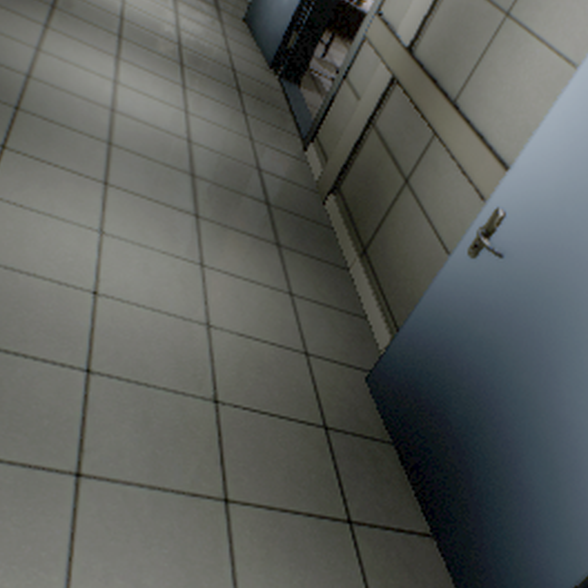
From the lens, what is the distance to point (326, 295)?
4.00 metres

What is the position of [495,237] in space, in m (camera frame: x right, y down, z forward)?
(0.81, -0.21, 2.82)

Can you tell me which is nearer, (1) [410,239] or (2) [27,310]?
(2) [27,310]

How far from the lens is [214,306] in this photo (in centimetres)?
339

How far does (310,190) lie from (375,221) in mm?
971

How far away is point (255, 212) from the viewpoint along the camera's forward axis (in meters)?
4.44

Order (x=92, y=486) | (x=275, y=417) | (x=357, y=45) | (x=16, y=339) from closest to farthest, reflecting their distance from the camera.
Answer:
1. (x=92, y=486)
2. (x=16, y=339)
3. (x=275, y=417)
4. (x=357, y=45)

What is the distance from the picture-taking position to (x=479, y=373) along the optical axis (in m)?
2.70

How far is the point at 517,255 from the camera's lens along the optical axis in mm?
2686

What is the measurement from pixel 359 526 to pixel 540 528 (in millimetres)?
677

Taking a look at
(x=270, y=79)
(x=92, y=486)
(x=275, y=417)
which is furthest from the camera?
(x=270, y=79)

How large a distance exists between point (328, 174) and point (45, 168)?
208 cm

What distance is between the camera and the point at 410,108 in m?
4.34

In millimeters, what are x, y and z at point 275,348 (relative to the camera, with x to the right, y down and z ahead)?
(-80, 270, 3328)

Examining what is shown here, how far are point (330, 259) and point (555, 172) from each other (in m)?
1.94

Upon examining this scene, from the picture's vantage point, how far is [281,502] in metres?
2.53

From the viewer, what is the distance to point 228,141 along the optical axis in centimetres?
519

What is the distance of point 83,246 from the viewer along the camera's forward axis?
3301 millimetres

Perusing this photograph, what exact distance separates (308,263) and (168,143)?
1.24 meters

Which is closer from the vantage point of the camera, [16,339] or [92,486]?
[92,486]

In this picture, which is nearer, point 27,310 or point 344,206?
point 27,310

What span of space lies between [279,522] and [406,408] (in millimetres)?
869

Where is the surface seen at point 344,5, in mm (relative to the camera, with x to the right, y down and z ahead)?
(502, -2697, 7094)
